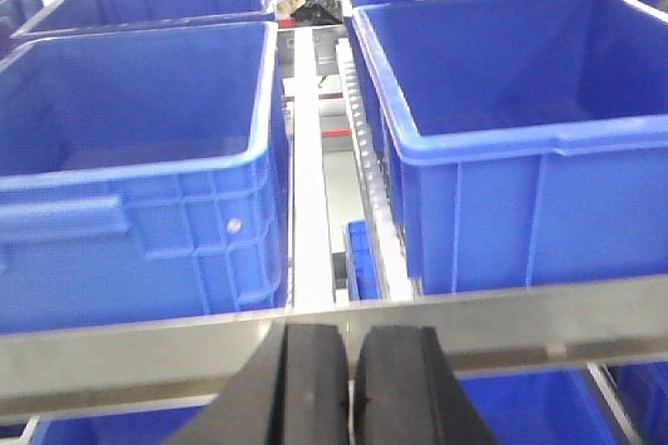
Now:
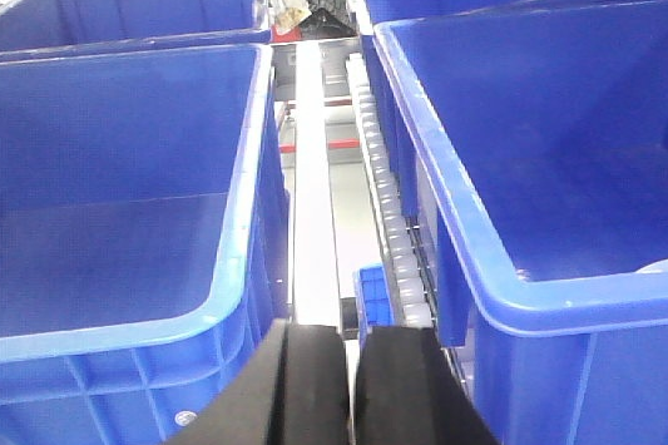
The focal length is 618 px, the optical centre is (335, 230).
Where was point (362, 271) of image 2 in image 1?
[350, 224]
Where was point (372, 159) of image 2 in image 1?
[354, 116]
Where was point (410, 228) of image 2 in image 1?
[380, 161]
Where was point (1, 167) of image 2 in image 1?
[73, 115]
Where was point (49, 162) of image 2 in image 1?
[109, 112]
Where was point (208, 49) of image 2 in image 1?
[230, 25]
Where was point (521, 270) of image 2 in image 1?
hidden
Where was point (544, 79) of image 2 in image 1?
[482, 50]
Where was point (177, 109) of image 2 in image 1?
[206, 71]
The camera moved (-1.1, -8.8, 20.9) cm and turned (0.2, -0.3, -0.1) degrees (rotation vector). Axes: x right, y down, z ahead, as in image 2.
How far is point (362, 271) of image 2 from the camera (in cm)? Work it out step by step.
Match in image 1: (350, 224)
Lens distortion: small
Corrected for the turn = (350, 224) rotated by (-0.2, 0.3, 0.1) degrees = (353, 226)
Disparity in y = 226 − 271 = -45 px
Pixels from centre = 226 − 230 = -4 px
Depth = (focal length × move down − pixels from centre × move ahead) ÷ disparity = (618 × (-8.8) − (-4) × 20.9) ÷ (-45) = (-5438.4 − (-83.6)) ÷ (-45) = -5354.8 ÷ (-45) = 119.0 cm
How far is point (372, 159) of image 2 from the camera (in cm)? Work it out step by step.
Match in image 1: (354, 116)
Lens distortion: small
Corrected for the turn = (354, 116) rotated by (-0.2, 0.3, 0.1) degrees = (357, 118)
Disparity in y = 118 − 159 = -41 px
Pixels from centre = 118 − 230 = -112 px
Depth = (focal length × move down − pixels from centre × move ahead) ÷ disparity = (618 × (-8.8) − (-112) × 20.9) ÷ (-41) = (-5438.4 − (-2340.8)) ÷ (-41) = -3097.6 ÷ (-41) = 75.6 cm
